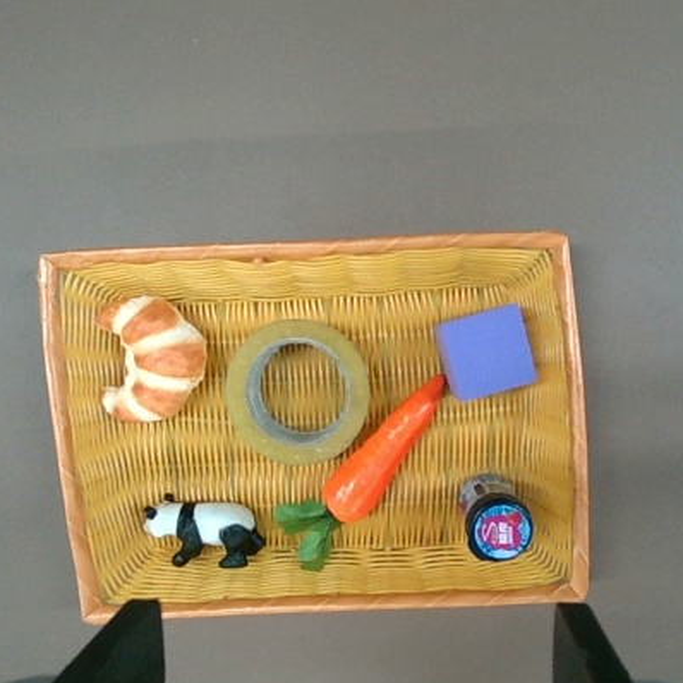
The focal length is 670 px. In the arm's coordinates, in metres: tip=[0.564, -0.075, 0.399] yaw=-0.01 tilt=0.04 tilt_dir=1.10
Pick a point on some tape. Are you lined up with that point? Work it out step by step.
Tape: at (297, 388)
Going straight down, the gripper lands at: (380, 446)
Gap right in the picture ≈ -0.068 m
Gap up in the picture ≈ 0.046 m
Picture right, in the arm's axes = (cos(yaw), sin(yaw)) = (cos(-0.01), sin(-0.01)) = (1.000, -0.010)
Picture up, in the arm's axes = (-sin(yaw), cos(yaw)) = (0.010, 1.000)
Move = gap right * picture right + gap up * picture up = -0.068 * (1.000, -0.010) + 0.046 * (0.010, 1.000) = (-0.068, 0.047) m
Goal = tip + move = (0.564, -0.075) + (-0.068, 0.047) = (0.496, -0.028) m
Distance to move = sqrt((-0.068)^2 + 0.047^2) = 0.083 m
Lined up (within 0.02 m)? 0.083 >= 0.02, so no
